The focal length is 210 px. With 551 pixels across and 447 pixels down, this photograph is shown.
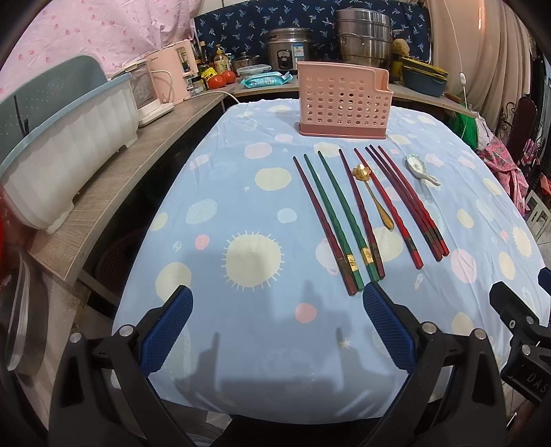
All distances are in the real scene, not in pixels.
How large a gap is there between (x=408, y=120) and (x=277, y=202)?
0.479 meters

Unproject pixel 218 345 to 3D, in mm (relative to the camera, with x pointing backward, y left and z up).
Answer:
(-160, 51, -108)

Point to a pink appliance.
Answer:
(172, 75)

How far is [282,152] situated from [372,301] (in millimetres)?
301

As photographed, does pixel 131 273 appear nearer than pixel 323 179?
Yes

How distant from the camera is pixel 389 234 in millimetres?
220

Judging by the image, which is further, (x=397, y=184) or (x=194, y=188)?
(x=194, y=188)

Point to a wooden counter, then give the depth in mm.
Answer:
(114, 192), 265 mm

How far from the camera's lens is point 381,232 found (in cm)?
22.3

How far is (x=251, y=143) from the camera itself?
38.0 centimetres

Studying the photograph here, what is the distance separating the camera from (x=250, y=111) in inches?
20.22

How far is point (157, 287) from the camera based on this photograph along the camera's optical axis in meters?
0.202

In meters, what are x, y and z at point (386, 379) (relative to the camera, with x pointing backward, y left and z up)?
(-0.122, -0.092, -0.130)

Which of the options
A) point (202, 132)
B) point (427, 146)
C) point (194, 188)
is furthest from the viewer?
point (202, 132)

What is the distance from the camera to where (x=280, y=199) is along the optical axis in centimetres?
27.3

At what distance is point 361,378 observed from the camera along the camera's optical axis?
12.8 centimetres

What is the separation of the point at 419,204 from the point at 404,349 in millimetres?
244

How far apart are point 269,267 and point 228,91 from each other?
0.681 metres

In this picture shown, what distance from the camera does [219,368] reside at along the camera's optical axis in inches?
5.72
